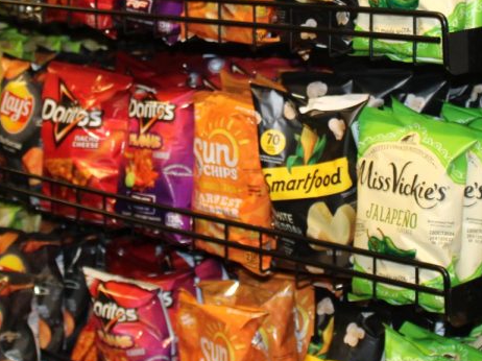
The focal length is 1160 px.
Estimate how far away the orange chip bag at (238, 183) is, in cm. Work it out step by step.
Edges: (224, 91), (236, 263)
True size ≈ 22.9 cm
Size in the image = √((236 - 224)² + (263 - 91)²) = 172 px
Depth = focal length × true size / size in the image = 1160 × 22.9 / 172 = 154.4 cm
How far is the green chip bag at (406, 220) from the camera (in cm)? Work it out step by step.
Edges: (412, 110), (389, 304)
True size ≈ 22.6 cm
Size in the image = √((412 - 389)² + (304 - 110)²) = 195 px
Depth = focal length × true size / size in the image = 1160 × 22.6 / 195 = 134.4 cm
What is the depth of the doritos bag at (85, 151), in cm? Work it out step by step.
Edges: (88, 66), (76, 218)
True size ≈ 23.4 cm
Size in the image = √((88 - 76)² + (218 - 66)²) = 152 px
Depth = focal length × true size / size in the image = 1160 × 23.4 / 152 = 178.6 cm
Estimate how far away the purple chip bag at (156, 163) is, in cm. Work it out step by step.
Edges: (167, 88), (154, 232)
True size ≈ 20.5 cm
Size in the image = √((167 - 154)² + (232 - 88)²) = 145 px
Depth = focal length × true size / size in the image = 1160 × 20.5 / 145 = 164.0 cm
